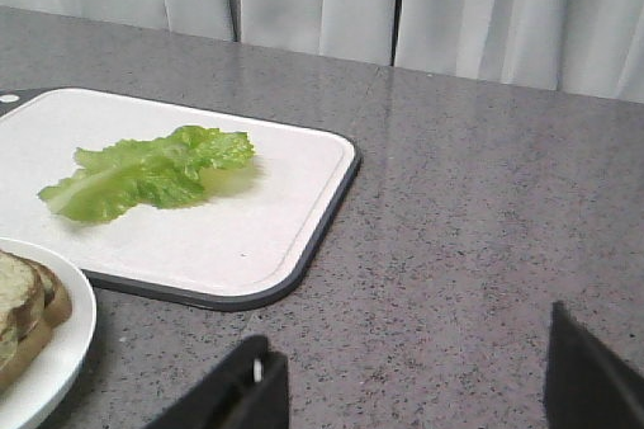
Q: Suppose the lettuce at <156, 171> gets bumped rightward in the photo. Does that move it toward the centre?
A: yes
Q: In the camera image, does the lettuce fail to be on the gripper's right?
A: yes
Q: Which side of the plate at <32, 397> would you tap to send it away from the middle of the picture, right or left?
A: right
